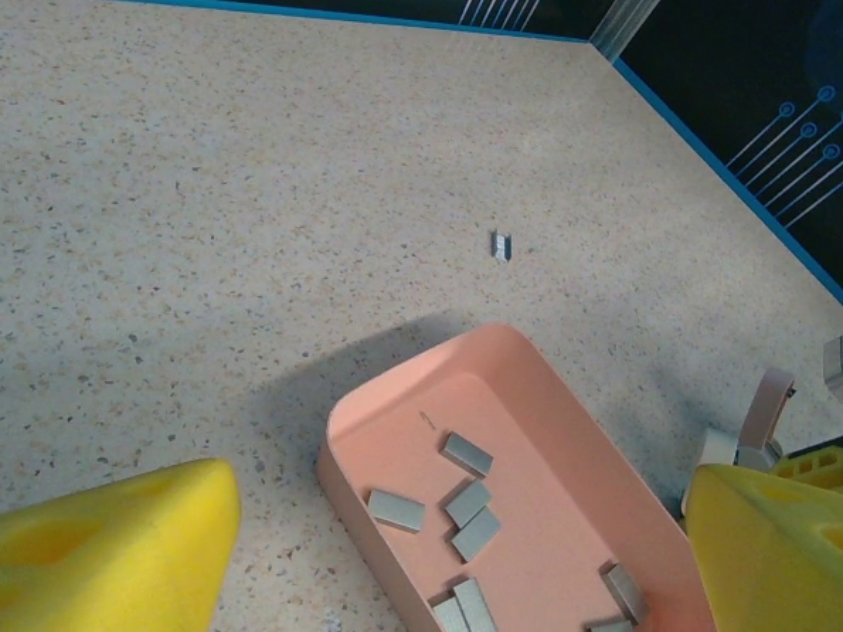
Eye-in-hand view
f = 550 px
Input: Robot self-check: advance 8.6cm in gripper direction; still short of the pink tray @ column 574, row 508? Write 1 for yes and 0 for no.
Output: 1
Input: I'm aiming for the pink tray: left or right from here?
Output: My answer: right.
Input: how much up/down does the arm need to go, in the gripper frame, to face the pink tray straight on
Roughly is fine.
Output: 17cm down in the wrist view.
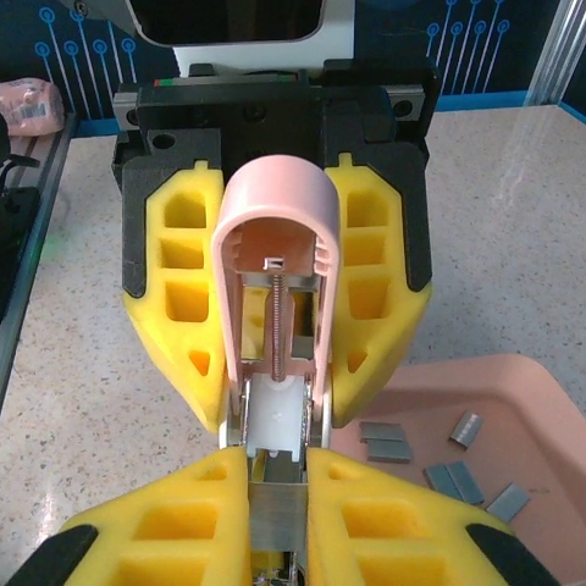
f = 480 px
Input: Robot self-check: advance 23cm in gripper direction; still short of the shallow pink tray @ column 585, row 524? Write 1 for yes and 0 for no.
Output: 0
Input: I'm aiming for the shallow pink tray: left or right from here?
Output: My answer: right.
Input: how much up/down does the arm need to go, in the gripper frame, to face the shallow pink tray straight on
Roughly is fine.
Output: 16cm down in the wrist view.
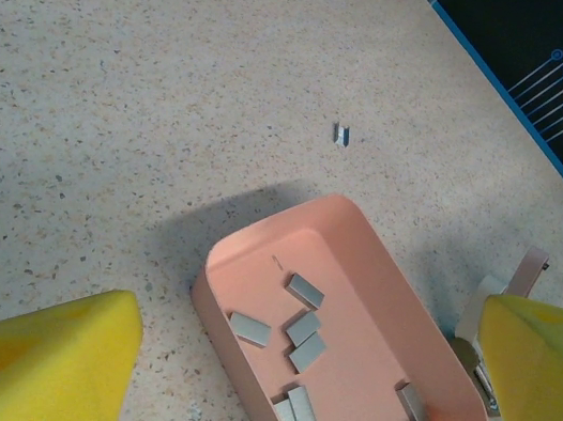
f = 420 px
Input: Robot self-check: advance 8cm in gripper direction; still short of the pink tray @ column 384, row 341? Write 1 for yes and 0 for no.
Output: 1
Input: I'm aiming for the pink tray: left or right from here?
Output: My answer: right.
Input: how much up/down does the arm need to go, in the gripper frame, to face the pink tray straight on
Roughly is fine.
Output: 18cm down in the wrist view.
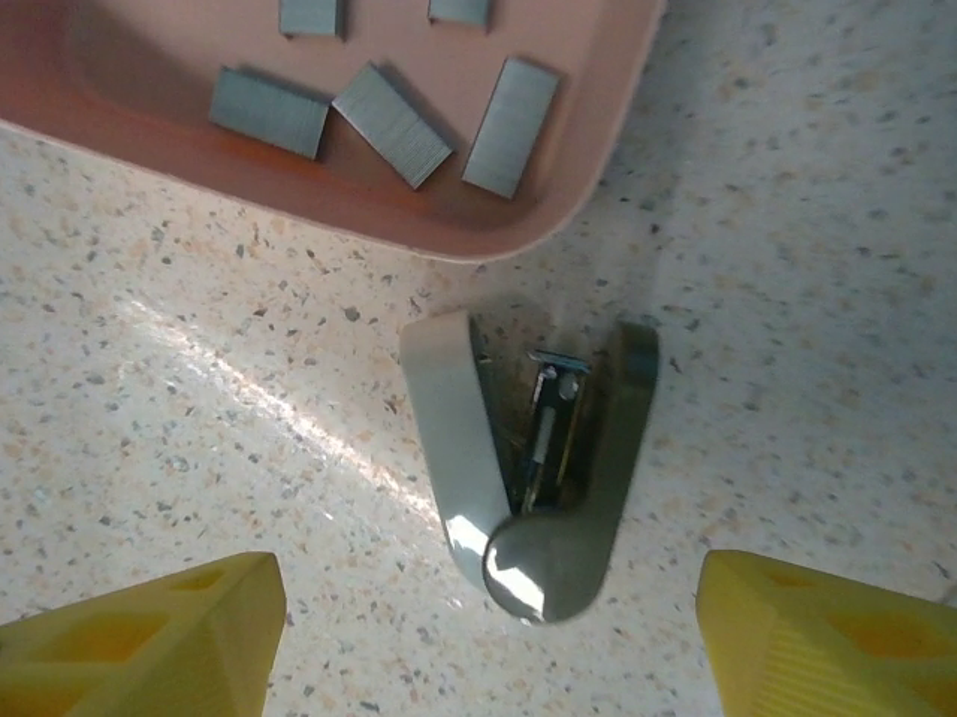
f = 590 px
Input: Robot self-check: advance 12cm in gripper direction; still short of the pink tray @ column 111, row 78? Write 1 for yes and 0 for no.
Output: 0
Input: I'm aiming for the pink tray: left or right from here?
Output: My answer: left.
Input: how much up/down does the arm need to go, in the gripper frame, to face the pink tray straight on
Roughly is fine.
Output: 7cm up in the wrist view.
